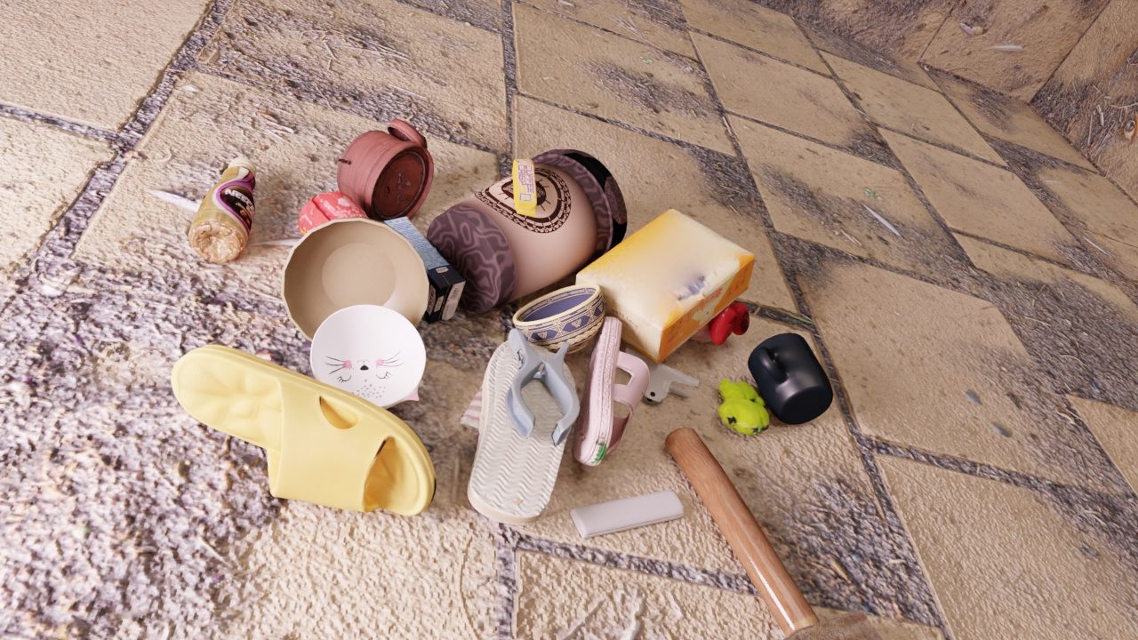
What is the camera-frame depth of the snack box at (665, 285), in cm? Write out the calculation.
Edges: (623, 338), (735, 243)
Physical size parallel to the image plane ≈ 19.1 cm
Apparent size = √((735 − 623)² + (338 − 243)²) = 147 px
Focal length ≈ 820 px
Depth = focal length × physical size / apparent size = 820 × 19.1 / 147 = 106.5 cm
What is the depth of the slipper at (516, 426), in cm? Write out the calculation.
Edges: (566, 344), (507, 523)
Physical size parallel to the image plane ≈ 19.9 cm
Apparent size = √((566 − 507)² + (523 − 344)²) = 188 px
Depth = focal length × physical size / apparent size = 820 × 19.9 / 188 = 86.8 cm
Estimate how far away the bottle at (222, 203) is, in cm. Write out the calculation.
Edges: (250, 162), (206, 260)
Physical size parallel to the image plane ≈ 12.7 cm
Apparent size = √((250 − 206)² + (260 − 162)²) = 107 px
Depth = focal length × physical size / apparent size = 820 × 12.7 / 107 = 97.3 cm
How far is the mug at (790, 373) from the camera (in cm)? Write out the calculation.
Edges: (766, 339), (814, 419)
Physical size parallel to the image plane ≈ 12.2 cm
Apparent size = √((814 − 766)² + (419 − 339)²) = 93 px
Depth = focal length × physical size / apparent size = 820 × 12.2 / 93 = 107.6 cm
